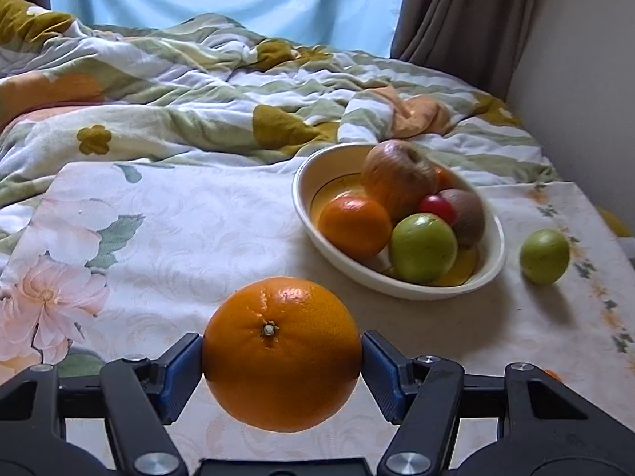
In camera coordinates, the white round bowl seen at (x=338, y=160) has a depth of forty centimetres.
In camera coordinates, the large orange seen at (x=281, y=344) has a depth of twelve centimetres.
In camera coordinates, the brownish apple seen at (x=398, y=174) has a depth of thirty-three centimetres.
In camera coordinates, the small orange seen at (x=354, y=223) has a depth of thirty centimetres.
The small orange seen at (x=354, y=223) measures five centimetres across.
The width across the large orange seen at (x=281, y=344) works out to five centimetres.
